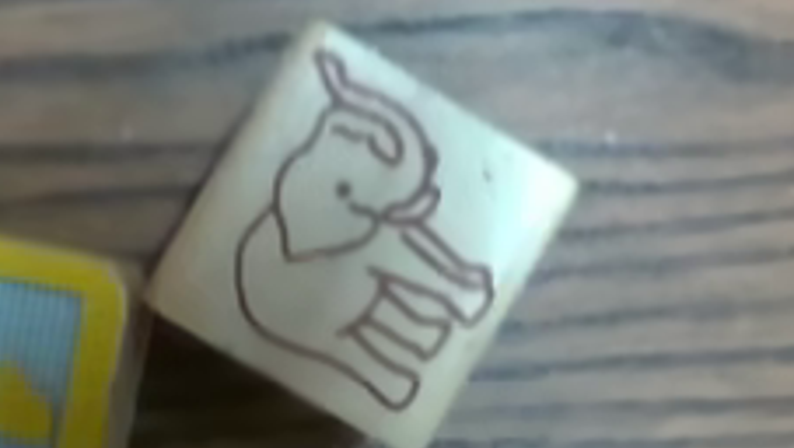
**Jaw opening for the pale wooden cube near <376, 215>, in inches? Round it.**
approx. 1 in

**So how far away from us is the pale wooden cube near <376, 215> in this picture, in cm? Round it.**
approx. 10 cm

